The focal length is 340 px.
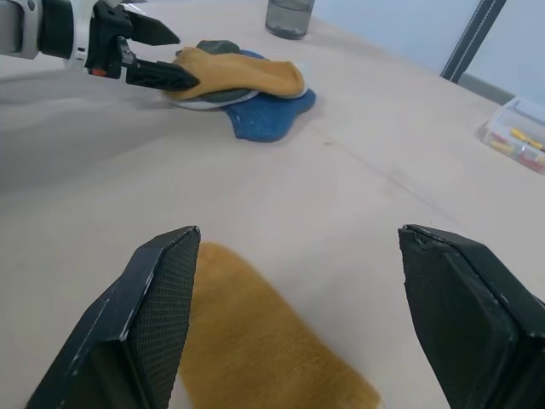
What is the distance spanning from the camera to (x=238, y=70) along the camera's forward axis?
37.4cm

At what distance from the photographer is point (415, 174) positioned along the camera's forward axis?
35.4cm

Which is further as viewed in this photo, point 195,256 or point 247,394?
point 247,394

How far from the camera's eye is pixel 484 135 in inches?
17.50

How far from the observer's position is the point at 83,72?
0.37 m

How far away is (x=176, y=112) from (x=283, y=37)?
0.33 m

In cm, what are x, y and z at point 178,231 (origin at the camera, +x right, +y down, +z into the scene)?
(-2.5, 0.8, 9.6)

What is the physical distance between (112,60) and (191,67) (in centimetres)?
8.8

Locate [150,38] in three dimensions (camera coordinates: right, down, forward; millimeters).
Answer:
(-131, -184, 375)

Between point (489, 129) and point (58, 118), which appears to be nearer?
point (58, 118)

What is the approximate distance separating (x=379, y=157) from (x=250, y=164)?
14.7 centimetres

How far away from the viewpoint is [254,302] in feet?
0.67

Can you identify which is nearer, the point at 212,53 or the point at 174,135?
the point at 174,135

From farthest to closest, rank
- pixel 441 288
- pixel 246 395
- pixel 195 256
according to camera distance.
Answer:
pixel 246 395, pixel 195 256, pixel 441 288

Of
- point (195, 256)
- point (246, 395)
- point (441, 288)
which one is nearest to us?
point (441, 288)

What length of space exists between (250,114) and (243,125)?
0.02m

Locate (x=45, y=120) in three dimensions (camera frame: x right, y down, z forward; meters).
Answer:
(-0.199, -0.074, 0.299)

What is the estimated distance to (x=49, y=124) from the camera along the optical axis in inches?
11.63

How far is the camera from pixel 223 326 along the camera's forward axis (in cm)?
19.0

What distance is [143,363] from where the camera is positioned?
2.43 inches

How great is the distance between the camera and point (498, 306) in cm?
6.1

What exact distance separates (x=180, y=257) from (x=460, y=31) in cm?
82.7

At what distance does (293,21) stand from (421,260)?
1.899 feet
